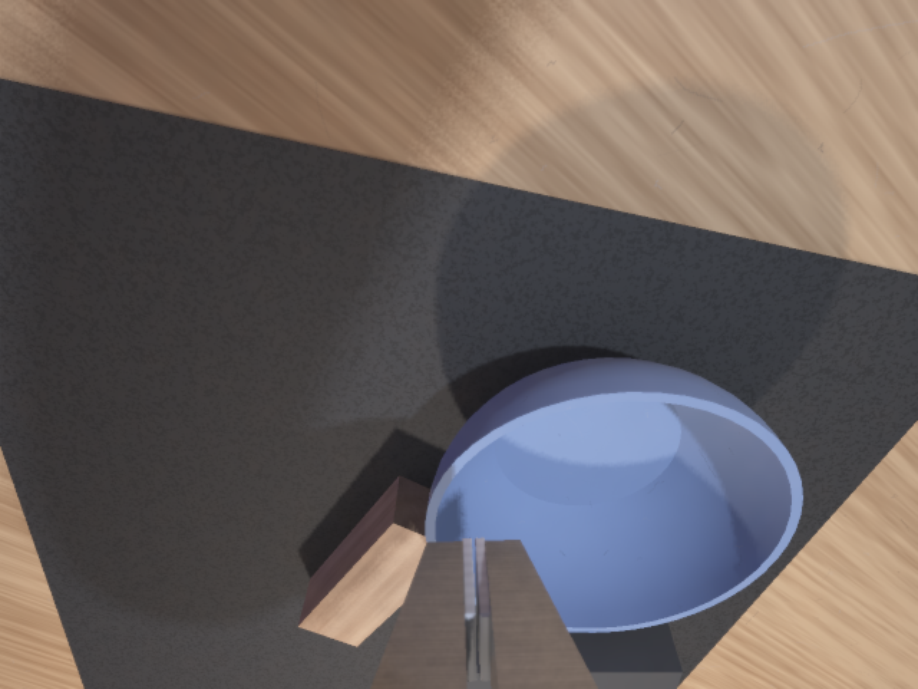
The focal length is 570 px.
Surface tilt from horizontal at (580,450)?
Roughly 0 degrees

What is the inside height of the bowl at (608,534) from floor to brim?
Roughly 4 cm

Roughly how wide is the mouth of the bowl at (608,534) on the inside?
Roughly 11 cm

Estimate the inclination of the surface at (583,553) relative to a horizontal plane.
Roughly 56 degrees

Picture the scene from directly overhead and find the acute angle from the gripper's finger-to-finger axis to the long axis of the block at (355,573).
Roughly 56 degrees

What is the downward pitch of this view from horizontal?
Roughly 56 degrees

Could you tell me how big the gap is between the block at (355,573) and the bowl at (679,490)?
Roughly 1 cm

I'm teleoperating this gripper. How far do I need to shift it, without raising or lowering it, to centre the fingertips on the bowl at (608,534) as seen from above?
Roughly 6 cm

